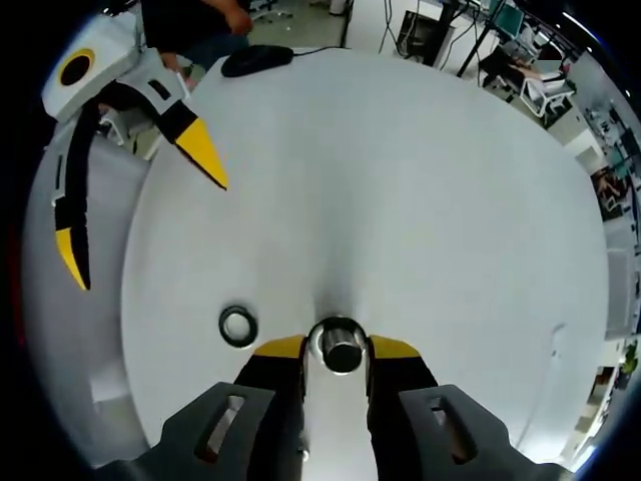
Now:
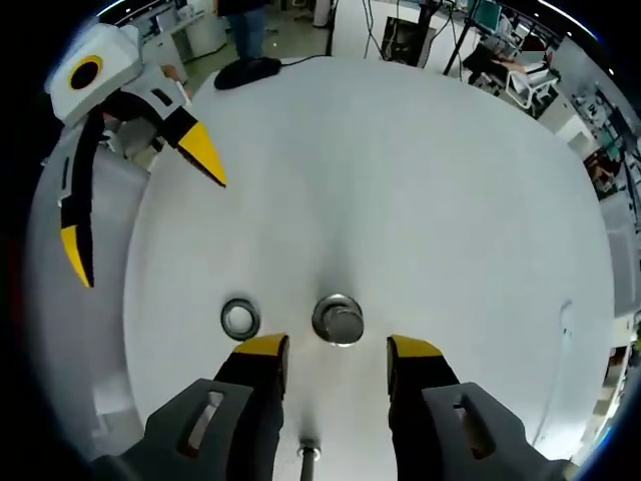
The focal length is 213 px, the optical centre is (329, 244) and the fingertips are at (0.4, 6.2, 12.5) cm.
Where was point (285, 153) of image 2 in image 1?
[293, 154]
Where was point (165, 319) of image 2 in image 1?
[161, 321]
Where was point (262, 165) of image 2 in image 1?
[268, 166]
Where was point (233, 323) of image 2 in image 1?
[232, 330]
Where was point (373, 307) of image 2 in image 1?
[370, 318]
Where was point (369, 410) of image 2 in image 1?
[354, 414]
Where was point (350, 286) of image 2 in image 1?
[350, 297]
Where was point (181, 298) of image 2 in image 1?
[178, 301]
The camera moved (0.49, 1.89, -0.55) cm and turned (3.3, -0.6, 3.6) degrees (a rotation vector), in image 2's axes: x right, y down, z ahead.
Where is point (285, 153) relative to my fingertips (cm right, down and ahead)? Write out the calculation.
Match in image 1: (293, 154)
Lens distortion: small
Without the rotation = (293, 154) rotated by (-3.3, 0.6, -3.6) degrees = (291, 171)
Parallax in y = 171 - 153 = 18 px
Pixels from centre = 171 - 244 = -73 px
Depth = (focal length * move down - pixels from centre * move ahead) / parallax = (213 * 1.89 - (-73) * (-0.55)) / 18 = (402.57 - 40.15) / 18 = 362.42 / 18 = 20.1 cm
Right of the camera ~ -4.5 cm
Down from the camera ~ -9.4 cm
Offset = (right, down, depth) - fingertips = (-4.5, -9.4, 20.1) - (0.4, 6.2, 12.5) = (-4.9, -15.6, 7.6) cm
Would the fingertips close on that exact spot? no
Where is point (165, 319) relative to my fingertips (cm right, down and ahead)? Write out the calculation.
Match in image 1: (161, 321)
Lens distortion: too large to triangulate
Estimated depth ~ 15.3 cm
Right of the camera ~ -16.1 cm
Down from the camera ~ 7.3 cm
Offset = (right, down, depth) - fingertips = (-16.1, 7.3, 15.3) - (0.4, 6.2, 12.5) = (-16.5, 1.1, 2.8) cm
Would the fingertips close on that exact spot? no
